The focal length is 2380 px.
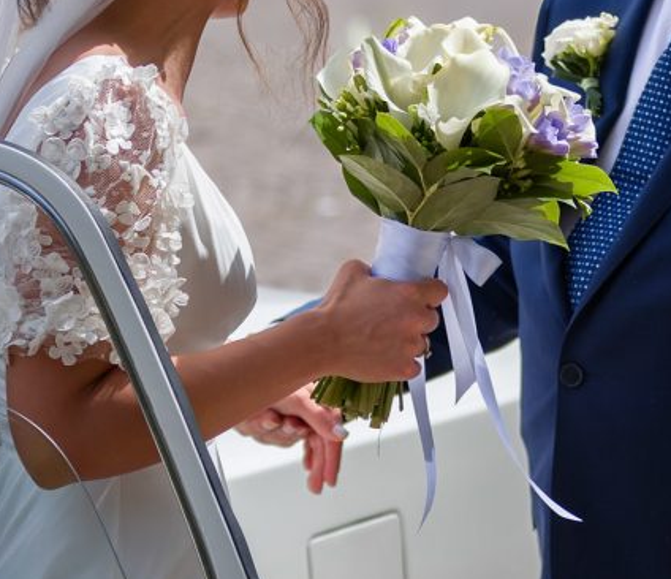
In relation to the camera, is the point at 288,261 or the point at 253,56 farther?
the point at 288,261

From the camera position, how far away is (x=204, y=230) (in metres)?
2.60

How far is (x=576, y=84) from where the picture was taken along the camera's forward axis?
2.88m

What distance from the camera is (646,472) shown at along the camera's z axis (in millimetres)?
2693

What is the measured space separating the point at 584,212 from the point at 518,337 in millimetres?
587

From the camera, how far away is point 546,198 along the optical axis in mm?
2597

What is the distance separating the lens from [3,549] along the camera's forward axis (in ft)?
8.04

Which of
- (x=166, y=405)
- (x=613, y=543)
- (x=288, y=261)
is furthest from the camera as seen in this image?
(x=288, y=261)

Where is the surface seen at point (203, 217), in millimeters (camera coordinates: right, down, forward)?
(-144, -78, 2596)

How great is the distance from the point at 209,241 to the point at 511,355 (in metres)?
1.00

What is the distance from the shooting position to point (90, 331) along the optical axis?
237 centimetres

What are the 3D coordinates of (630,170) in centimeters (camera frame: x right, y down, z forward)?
(35, -14, 278)

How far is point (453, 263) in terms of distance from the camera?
8.79 ft

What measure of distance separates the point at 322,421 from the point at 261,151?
2.15 metres

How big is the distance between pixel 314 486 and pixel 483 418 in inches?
13.8

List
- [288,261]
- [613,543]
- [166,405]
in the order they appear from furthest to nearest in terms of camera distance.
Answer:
[288,261]
[613,543]
[166,405]

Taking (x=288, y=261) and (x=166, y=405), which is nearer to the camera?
(x=166, y=405)

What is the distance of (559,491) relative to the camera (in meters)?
2.79

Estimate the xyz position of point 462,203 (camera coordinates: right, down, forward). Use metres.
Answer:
(0.14, -0.09, 2.59)

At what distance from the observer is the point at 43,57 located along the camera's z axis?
2.59m

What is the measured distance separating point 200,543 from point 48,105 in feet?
1.61

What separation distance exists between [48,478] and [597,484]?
0.68 m
